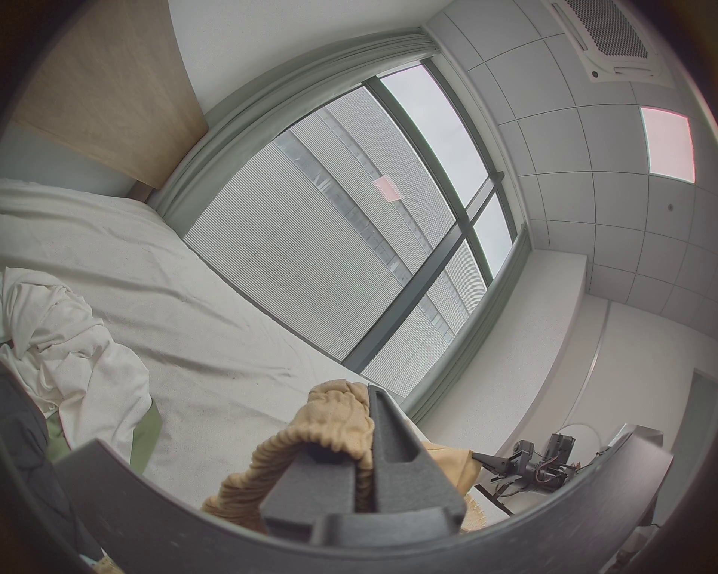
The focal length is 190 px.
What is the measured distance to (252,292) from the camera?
1.018 meters

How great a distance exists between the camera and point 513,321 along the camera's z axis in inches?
68.09

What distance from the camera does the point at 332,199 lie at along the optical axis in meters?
1.132

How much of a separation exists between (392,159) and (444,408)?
2262 millimetres

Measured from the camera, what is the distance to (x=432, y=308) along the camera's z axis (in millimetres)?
1563

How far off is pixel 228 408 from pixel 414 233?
4.948 feet

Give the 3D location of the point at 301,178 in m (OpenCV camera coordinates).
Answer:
(-0.329, -0.640, 1.025)

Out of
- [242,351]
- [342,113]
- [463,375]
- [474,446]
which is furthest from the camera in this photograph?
[463,375]

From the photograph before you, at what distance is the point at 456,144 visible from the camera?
4.713 ft

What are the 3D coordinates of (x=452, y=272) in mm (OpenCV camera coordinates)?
(845, -133, 1611)

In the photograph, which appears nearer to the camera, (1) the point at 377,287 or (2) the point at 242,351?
(2) the point at 242,351

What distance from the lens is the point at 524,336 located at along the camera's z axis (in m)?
1.557

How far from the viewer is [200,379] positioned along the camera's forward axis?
0.933ft

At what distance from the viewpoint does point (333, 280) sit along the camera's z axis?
1.236 meters

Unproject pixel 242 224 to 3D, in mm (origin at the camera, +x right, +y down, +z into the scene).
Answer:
(-624, -340, 928)

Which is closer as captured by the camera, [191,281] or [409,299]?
[191,281]

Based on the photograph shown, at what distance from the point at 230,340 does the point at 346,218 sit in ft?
3.181

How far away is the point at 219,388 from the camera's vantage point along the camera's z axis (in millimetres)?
308

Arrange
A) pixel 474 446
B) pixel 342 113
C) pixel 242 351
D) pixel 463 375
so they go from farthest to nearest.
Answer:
pixel 463 375 → pixel 474 446 → pixel 342 113 → pixel 242 351

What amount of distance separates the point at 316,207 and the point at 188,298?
0.857 meters

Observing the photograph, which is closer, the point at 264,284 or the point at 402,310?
the point at 264,284

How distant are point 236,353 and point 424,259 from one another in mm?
1465

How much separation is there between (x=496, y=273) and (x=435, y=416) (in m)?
1.690
